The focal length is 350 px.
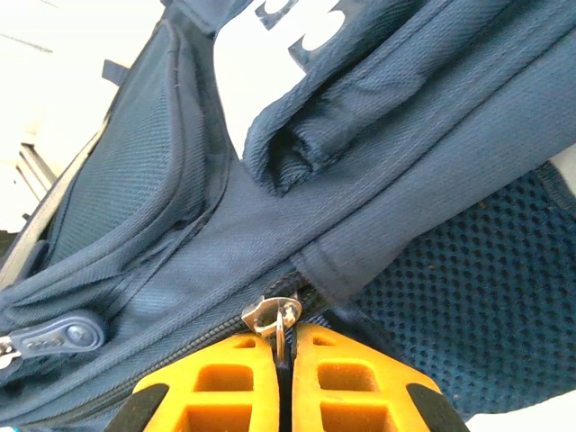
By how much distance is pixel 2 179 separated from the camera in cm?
63.5

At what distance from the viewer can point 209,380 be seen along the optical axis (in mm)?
70

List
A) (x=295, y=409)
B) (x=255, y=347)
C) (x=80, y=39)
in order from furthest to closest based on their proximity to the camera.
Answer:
(x=80, y=39) → (x=255, y=347) → (x=295, y=409)

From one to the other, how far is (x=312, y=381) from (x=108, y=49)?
1.688 feet

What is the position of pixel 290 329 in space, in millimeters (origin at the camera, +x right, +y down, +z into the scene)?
(0, 28, 84)

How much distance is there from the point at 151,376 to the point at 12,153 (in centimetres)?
74.8

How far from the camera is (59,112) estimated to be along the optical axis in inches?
21.59

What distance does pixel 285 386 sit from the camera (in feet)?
0.245

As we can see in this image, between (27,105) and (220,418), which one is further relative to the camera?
(27,105)

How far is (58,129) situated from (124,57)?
0.698 feet

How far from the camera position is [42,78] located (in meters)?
0.593

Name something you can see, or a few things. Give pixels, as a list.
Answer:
- backpack [216, 226]

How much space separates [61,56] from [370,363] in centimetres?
66.1

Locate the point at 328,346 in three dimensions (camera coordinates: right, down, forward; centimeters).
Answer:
(0.9, 2.9, 7.8)

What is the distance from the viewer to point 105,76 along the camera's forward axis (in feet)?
1.477

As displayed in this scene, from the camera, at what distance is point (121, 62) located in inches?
16.86

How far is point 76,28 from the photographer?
507mm
